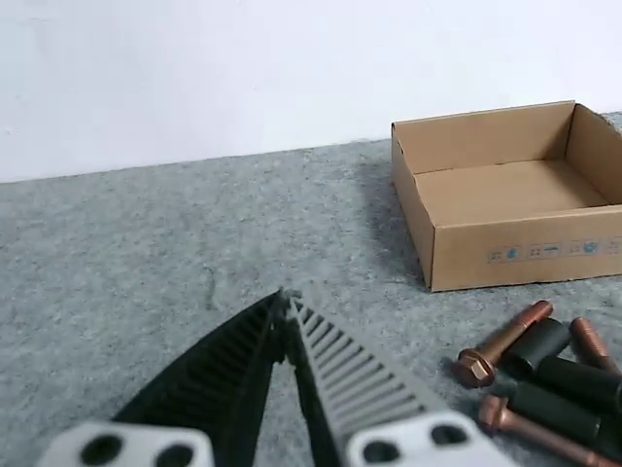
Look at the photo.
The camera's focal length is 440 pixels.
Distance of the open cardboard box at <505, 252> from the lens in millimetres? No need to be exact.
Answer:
252mm or so.
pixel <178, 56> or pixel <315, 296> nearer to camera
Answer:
I'd say pixel <315, 296>.
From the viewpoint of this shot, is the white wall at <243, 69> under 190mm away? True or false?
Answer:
false
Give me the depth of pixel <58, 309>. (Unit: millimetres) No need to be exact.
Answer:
About 309mm from the camera.
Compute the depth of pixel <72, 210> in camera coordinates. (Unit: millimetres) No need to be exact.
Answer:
Somewhere near 418mm.
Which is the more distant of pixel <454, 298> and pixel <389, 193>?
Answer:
I'd go with pixel <389, 193>.
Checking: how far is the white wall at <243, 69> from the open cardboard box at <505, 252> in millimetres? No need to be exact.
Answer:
Around 296mm, point to point.
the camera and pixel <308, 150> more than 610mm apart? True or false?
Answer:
false
